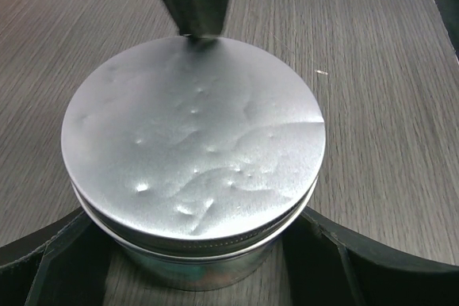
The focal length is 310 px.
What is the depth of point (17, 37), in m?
0.232
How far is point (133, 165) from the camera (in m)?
0.086
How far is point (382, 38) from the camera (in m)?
0.233
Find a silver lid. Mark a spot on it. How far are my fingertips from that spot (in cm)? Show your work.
Where the fingertips would meet: at (199, 204), depth ≈ 14.9 cm
Silver lid: at (193, 140), depth ≈ 9.0 cm
Forward = object depth − fingertip depth = 9.0 − 14.9 = -5.9 cm
Right of the fingertips ≈ 0.0 cm
Down from the fingertips ≈ -2.5 cm
Straight-line distance = √(forward² + right² + down²) = √((-5.9)² + 0.0² + (-2.5)²) = 6.4 cm
